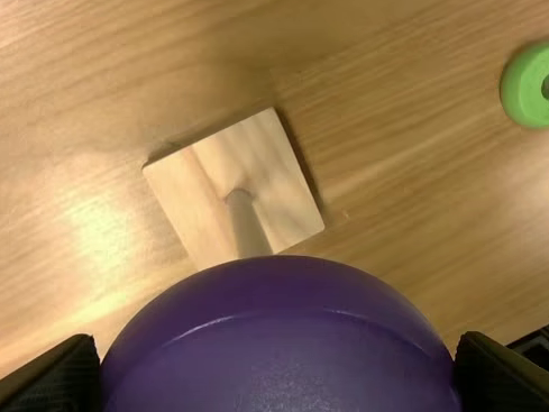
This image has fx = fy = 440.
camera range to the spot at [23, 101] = 246 mm
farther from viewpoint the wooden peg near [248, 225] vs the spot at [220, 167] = the spot at [220, 167]
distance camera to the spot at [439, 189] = 305 mm
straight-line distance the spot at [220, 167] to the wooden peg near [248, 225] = 63 mm
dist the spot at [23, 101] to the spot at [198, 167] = 105 mm
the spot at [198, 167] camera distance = 253 mm
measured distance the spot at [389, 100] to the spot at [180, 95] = 131 mm
